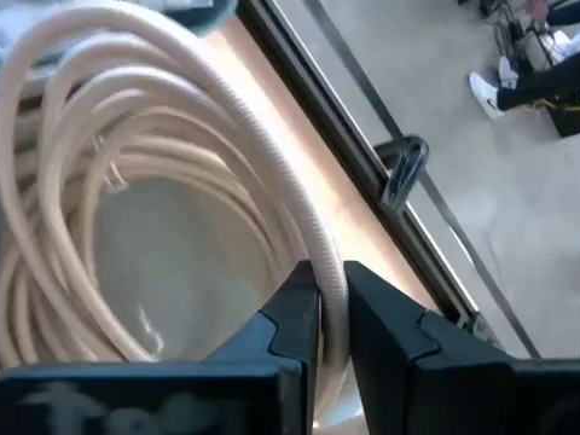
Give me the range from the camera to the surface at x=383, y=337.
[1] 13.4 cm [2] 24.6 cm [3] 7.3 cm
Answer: [3] 7.3 cm
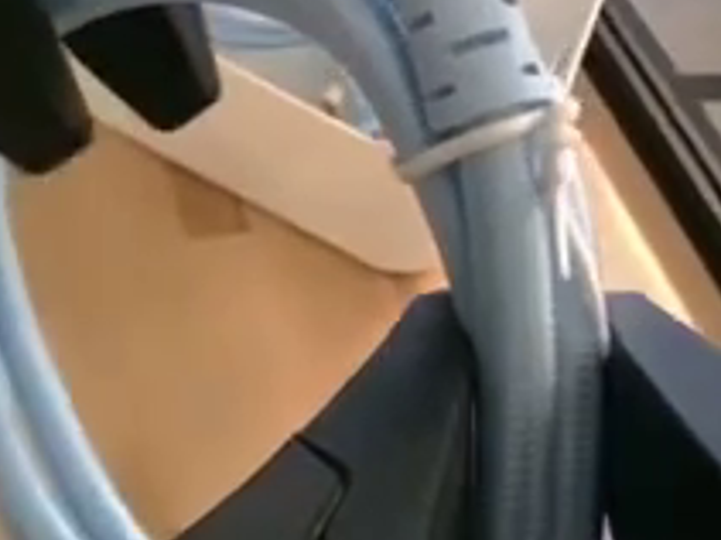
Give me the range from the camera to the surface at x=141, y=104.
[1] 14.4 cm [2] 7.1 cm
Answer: [1] 14.4 cm
